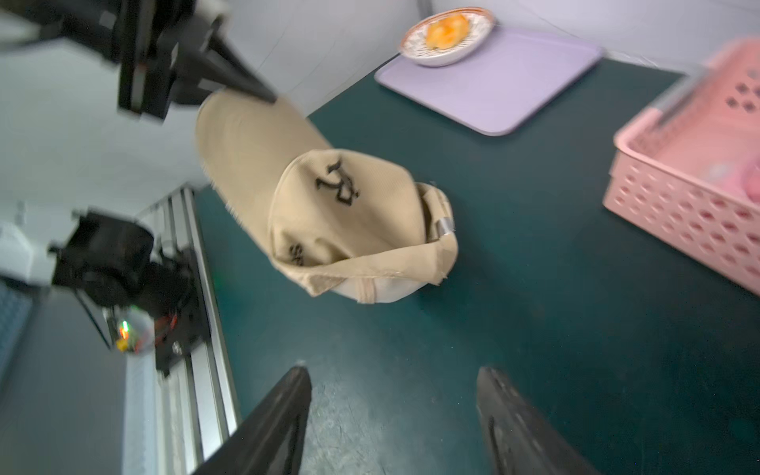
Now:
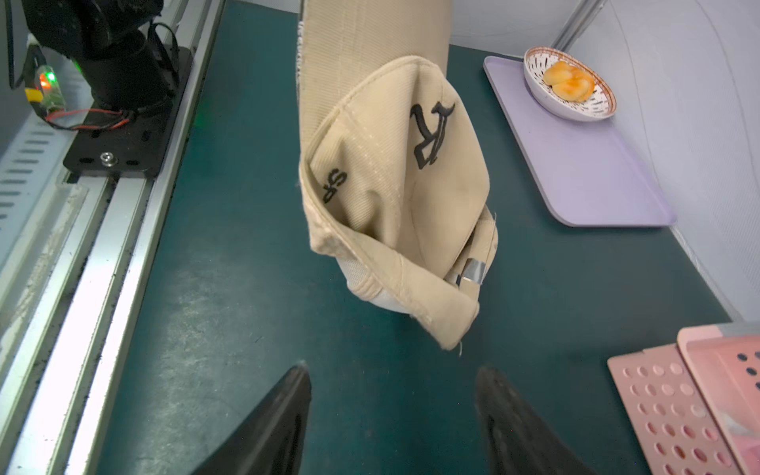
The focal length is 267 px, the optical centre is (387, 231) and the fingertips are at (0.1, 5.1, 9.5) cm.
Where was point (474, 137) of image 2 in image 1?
[371, 158]
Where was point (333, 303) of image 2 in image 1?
[360, 328]
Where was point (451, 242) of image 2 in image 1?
[410, 224]
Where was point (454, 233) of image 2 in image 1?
[407, 217]
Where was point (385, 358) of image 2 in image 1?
[419, 337]
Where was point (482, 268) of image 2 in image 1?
[447, 221]
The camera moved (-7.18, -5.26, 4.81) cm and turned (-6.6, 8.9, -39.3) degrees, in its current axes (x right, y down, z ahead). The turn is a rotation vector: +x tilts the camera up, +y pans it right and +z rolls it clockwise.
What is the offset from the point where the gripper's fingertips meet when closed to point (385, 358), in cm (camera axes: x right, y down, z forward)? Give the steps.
In image 1: (419, 337)
Lens distortion: small, but non-square pixels can throw off triangulation
Depth by eye ~ 25.2 cm
Right of the camera ~ -0.2 cm
Down from the camera ~ 11.2 cm
Offset = (right, down, depth) - fingertips = (-0.2, 11.2, 25.2) - (0.1, 5.1, 9.5) = (-0.3, 6.1, 15.7) cm
Would the fingertips close on that exact spot? no
